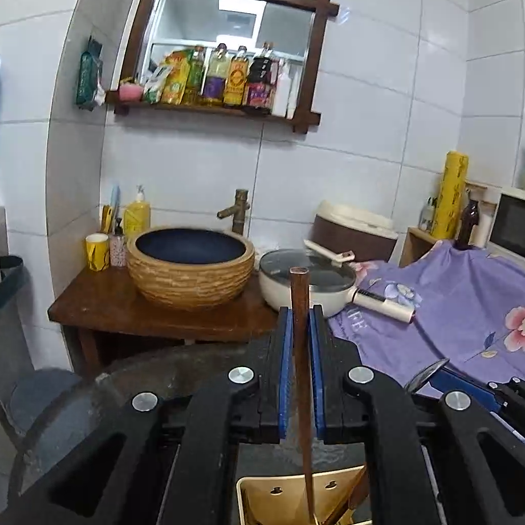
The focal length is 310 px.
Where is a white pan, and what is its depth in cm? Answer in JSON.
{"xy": [332, 281], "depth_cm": 84.8}
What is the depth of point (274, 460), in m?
0.40
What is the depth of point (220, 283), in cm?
77.0
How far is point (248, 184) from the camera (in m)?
1.13
